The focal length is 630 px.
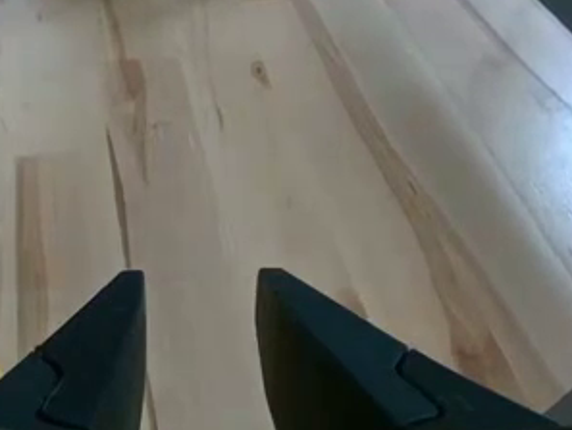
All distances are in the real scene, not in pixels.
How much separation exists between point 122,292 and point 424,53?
30.4 cm

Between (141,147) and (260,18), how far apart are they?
4.84 inches

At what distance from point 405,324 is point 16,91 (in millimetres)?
212

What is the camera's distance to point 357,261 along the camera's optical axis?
265 mm

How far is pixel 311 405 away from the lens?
0.276 ft

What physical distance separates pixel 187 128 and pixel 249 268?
8.4cm

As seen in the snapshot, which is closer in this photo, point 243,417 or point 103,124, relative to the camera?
point 243,417

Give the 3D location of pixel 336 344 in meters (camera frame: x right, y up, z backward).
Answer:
(0.006, -0.016, -0.080)

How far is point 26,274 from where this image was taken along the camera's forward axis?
9.21 inches

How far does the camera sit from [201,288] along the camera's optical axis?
24.5 cm

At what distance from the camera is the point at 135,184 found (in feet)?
0.891

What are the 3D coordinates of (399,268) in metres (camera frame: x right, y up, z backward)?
(0.044, -0.021, -0.266)

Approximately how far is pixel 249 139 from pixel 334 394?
230 millimetres

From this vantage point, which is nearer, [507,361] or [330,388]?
[330,388]

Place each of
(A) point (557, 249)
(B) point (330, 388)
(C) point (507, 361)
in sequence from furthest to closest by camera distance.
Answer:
(A) point (557, 249), (C) point (507, 361), (B) point (330, 388)

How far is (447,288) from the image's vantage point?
10.41 inches

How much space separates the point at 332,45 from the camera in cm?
35.5

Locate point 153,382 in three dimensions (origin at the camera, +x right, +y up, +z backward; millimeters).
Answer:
(-47, -59, -217)

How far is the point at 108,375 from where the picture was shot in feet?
0.217

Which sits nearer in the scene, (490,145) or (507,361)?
(507,361)

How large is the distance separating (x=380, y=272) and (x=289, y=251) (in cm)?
3.6

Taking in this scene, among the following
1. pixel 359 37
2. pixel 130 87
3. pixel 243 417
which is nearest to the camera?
pixel 243 417

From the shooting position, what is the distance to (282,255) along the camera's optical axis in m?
0.261
